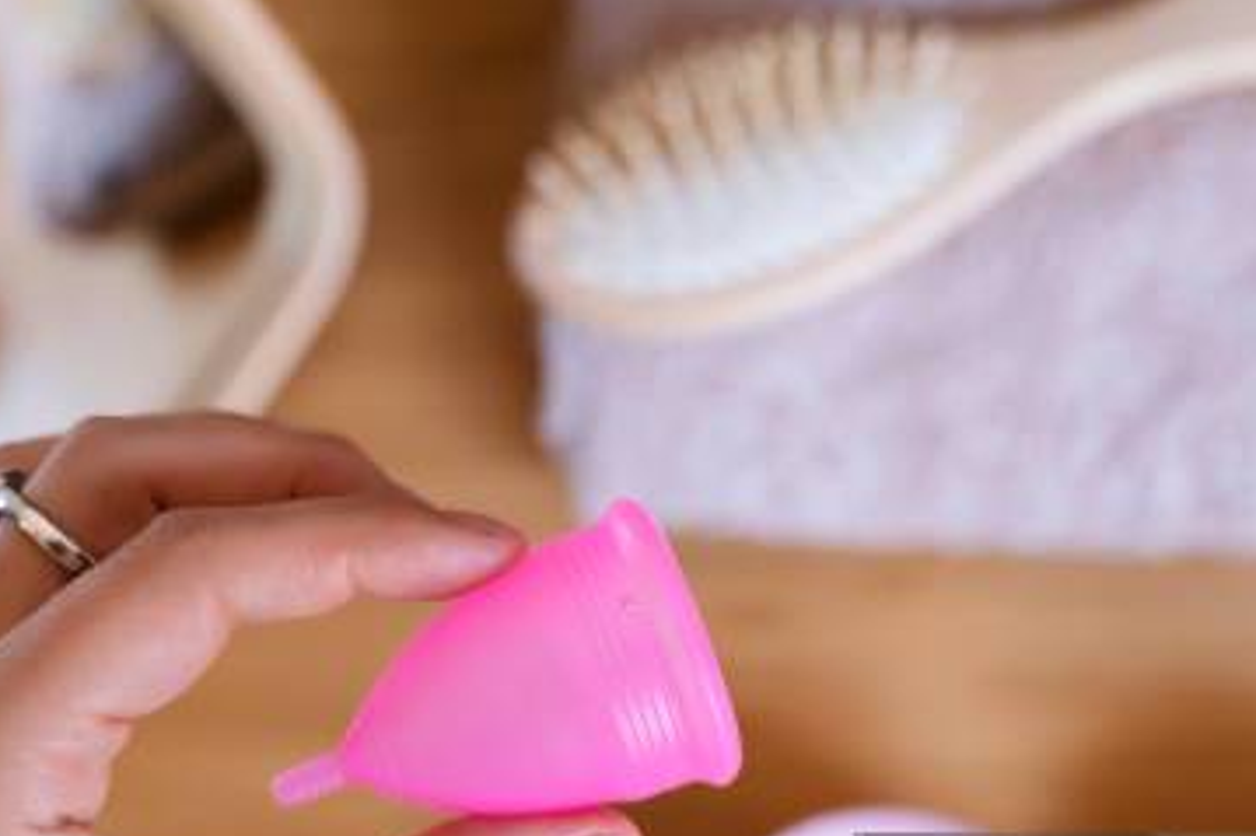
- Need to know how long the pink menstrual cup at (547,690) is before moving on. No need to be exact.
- 60 millimeters.
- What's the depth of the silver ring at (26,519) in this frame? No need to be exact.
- 352 millimeters.
